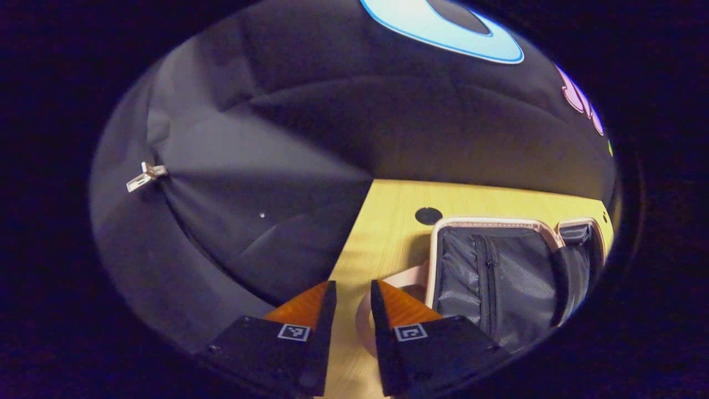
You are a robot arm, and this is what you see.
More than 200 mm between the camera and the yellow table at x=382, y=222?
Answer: yep
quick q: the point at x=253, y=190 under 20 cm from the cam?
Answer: nope
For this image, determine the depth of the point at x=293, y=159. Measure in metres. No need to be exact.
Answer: 0.36 m
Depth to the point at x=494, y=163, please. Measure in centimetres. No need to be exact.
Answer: 30 cm
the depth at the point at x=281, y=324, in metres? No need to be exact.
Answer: 0.06 m
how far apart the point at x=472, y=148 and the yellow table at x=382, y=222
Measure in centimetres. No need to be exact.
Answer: 25 cm
